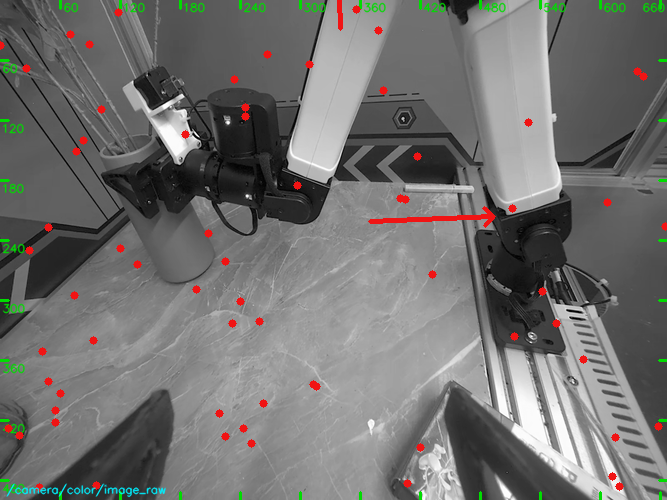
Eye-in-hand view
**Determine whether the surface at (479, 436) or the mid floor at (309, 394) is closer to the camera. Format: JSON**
{"result": "surface at (479, 436)"}

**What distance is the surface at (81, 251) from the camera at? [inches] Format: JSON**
{"result_in": 21.6}

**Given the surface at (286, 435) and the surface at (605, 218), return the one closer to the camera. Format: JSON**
{"result": "surface at (286, 435)"}

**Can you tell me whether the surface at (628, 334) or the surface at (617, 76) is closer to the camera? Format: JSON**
{"result": "surface at (628, 334)"}

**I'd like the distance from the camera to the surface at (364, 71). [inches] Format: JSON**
{"result_in": 9.5}

